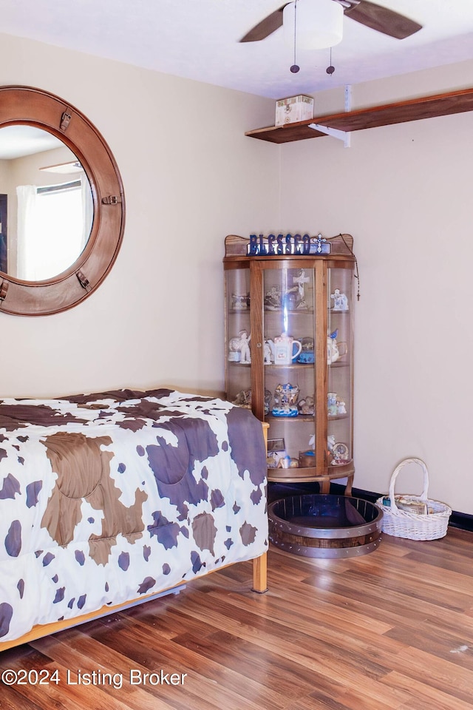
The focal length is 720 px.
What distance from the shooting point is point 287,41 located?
8.59 ft

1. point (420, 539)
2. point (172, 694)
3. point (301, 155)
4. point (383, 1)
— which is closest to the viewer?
point (172, 694)

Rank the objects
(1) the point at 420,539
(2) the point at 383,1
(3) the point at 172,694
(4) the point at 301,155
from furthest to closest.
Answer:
(4) the point at 301,155
(1) the point at 420,539
(2) the point at 383,1
(3) the point at 172,694

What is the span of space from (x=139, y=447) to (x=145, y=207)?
1.63 meters

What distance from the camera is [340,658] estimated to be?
2.37m

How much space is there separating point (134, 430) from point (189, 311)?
4.99 feet

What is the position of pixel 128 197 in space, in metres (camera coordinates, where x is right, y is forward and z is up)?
(-0.54, 3.58, 0.79)

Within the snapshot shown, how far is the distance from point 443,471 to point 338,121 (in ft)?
6.25

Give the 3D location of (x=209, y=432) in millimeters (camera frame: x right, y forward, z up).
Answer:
(-101, 2674, -288)

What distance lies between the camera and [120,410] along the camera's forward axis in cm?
280

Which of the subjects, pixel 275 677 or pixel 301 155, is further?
pixel 301 155

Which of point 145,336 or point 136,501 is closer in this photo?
point 136,501

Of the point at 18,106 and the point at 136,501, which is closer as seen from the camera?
the point at 136,501

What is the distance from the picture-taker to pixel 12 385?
3201 mm

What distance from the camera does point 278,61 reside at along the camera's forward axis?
11.5 ft

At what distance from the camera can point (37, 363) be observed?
3287 mm

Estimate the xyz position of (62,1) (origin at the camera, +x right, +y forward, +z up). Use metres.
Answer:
(-0.67, 2.76, 1.36)

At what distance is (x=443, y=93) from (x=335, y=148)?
0.76 metres

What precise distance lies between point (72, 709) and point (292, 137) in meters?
3.21

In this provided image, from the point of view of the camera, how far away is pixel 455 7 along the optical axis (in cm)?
279

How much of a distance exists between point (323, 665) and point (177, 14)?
8.13 feet

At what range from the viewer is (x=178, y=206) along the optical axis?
3828 mm

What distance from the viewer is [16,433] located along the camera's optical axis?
2.32m
